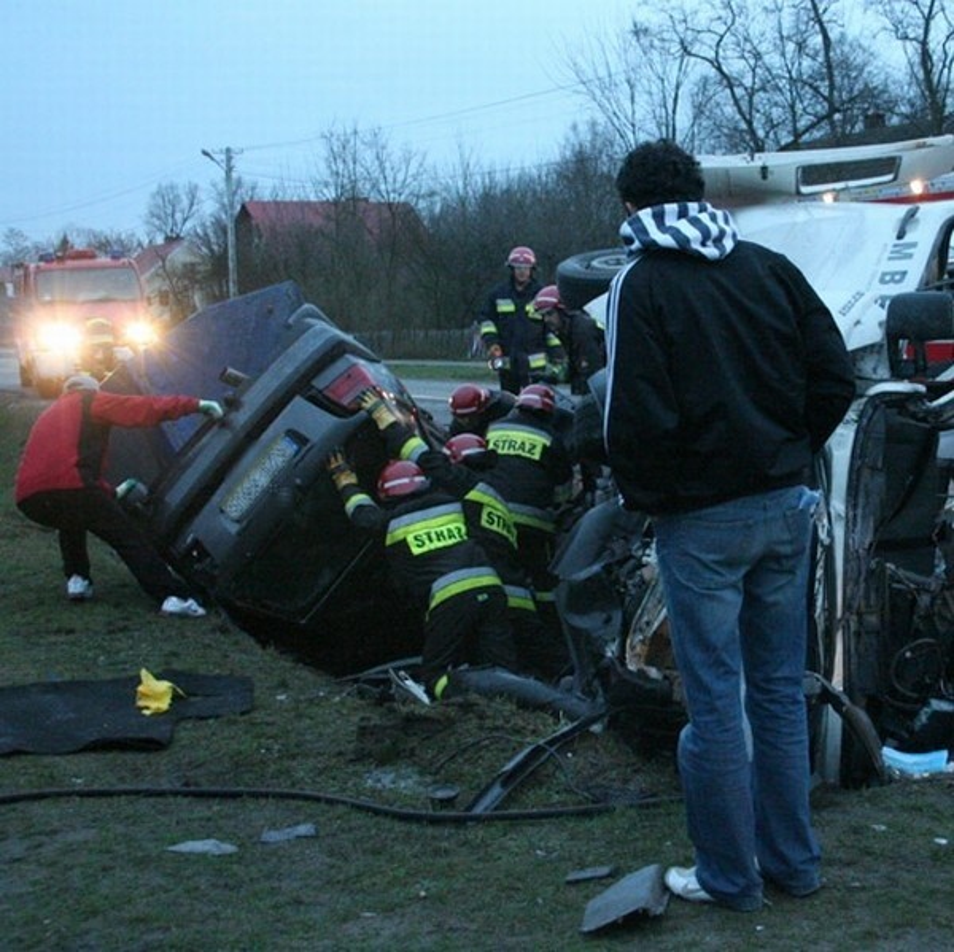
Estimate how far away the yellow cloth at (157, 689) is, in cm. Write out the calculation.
Opposite edges: (135, 694), (184, 694)
Physical size ≈ 20.2 cm
Apparent size = 184 - 135 = 49 px
Focal length ≈ 1510 px
Depth = focal length * physical size / apparent size = 1510 * 20.2 / 49 = 622.5 cm
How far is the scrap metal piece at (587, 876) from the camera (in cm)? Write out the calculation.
Opposite edges: (564, 879), (616, 870)
Physical size ≈ 13.8 cm
Apparent size = sqrt((616 - 564)^2 + (879 - 870)^2) = 53 px
Depth = focal length * physical size / apparent size = 1510 * 13.8 / 53 = 393.2 cm
